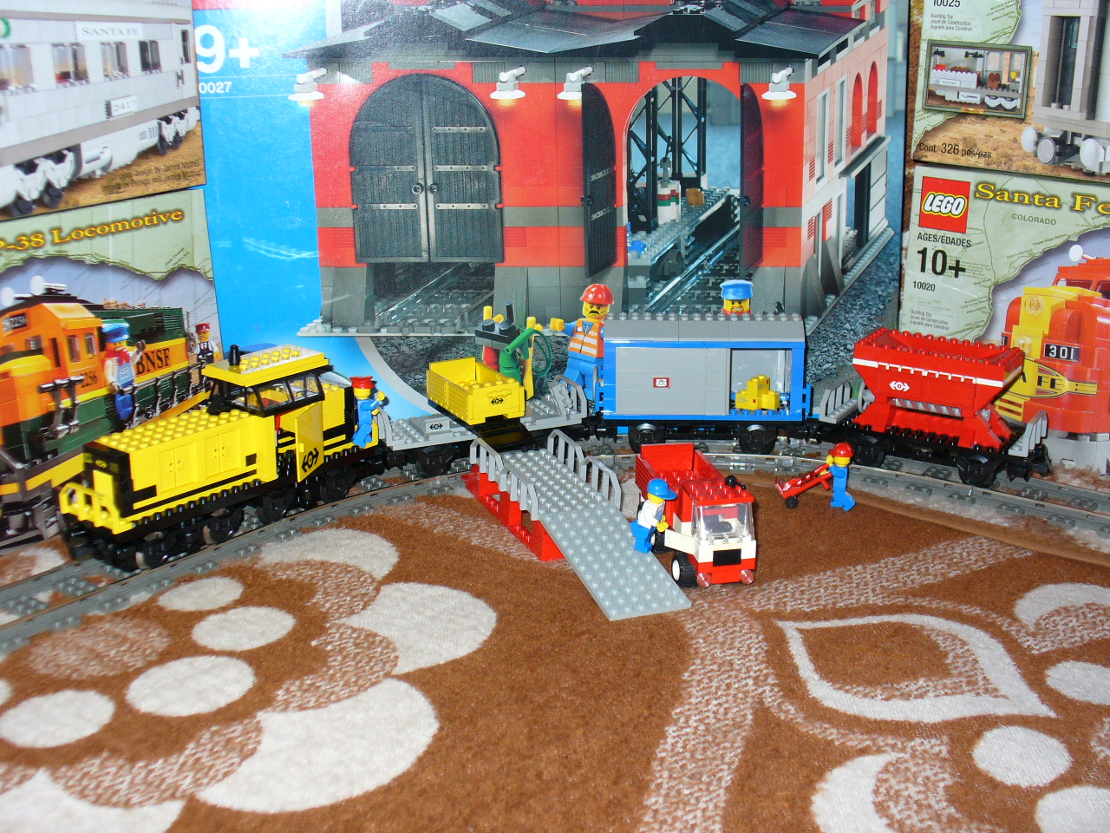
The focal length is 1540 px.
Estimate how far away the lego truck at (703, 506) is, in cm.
87.3
